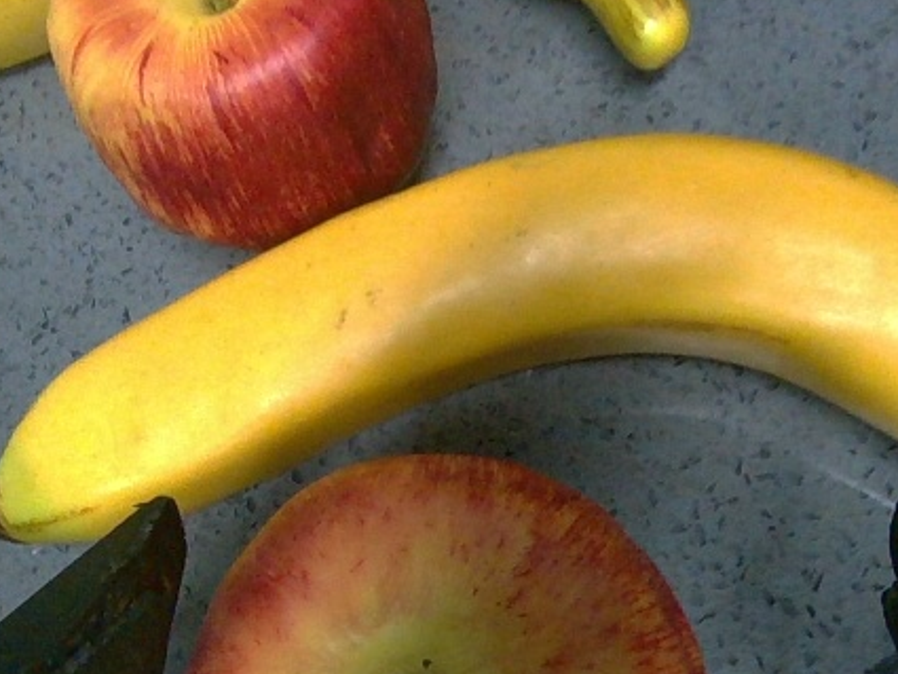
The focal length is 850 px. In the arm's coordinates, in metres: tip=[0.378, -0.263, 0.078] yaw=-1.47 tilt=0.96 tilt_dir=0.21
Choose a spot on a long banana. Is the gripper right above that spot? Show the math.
Long banana: at (573, 290)
Going straight down, the gripper lands at: (519, 511)
Error right in the image ~ 0.008 m
Error up in the image ~ 0.040 m
Image right, in the arm's axes = (cos(yaw), sin(yaw)) = (cos(-1.47), sin(-1.47)) = (0.101, -0.995)
Image up, in the arm's axes = (-sin(yaw), cos(yaw)) = (0.995, 0.101)
Move = error right * image right + error up * image up = 0.008 * (0.101, -0.995) + 0.040 * (0.995, 0.101) = (0.041, -0.004) m
Goal = tip + move = (0.378, -0.263) + (0.041, -0.004) = (0.419, -0.267) m
Length of the move = sqrt(0.041**2 + (-0.004)**2) = 0.041 m
Lined up (within 0.02 m)? 0.041 >= 0.02, so no
